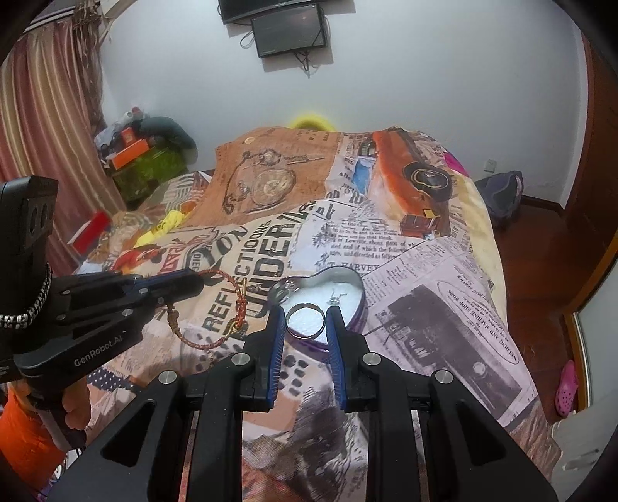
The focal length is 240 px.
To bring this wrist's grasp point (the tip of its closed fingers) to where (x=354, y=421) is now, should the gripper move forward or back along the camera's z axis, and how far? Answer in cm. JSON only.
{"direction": "forward", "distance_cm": 2.0}

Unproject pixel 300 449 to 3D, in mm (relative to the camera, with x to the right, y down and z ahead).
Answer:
(0, 140, 130)

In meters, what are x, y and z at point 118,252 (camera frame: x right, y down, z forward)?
(-0.709, -0.011, 0.728)

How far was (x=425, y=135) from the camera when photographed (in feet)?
2.060

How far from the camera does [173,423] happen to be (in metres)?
0.047

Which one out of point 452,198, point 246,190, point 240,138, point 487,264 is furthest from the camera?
point 240,138

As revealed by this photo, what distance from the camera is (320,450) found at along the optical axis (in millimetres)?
127

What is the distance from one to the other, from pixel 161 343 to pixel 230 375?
0.229m

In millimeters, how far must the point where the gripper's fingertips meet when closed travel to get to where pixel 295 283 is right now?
125

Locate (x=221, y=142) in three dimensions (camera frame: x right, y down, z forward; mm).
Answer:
(-561, -799, 1496)

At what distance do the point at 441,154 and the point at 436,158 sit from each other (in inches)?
1.74

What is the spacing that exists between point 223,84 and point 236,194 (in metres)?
1.124

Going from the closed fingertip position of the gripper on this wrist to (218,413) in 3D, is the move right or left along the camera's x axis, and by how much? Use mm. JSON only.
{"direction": "left", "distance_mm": 23}

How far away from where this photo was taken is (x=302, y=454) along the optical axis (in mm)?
125

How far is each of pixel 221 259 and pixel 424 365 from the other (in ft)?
0.957

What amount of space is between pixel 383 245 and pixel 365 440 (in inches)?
9.29

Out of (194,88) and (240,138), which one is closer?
(240,138)

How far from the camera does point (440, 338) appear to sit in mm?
187

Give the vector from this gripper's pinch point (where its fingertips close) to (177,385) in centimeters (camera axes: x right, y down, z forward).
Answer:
(-3.8, 0.3, -7.2)

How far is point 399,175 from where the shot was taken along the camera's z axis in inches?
22.86

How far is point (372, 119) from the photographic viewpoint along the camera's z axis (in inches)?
46.62

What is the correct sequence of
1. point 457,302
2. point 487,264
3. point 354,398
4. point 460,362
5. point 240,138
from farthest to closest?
point 240,138
point 487,264
point 457,302
point 460,362
point 354,398

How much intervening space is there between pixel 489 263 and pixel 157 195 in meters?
1.373

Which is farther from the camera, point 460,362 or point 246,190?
point 246,190

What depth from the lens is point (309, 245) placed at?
322 millimetres

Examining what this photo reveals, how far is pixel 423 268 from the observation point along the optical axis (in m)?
0.266

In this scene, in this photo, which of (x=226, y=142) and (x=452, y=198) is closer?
(x=452, y=198)
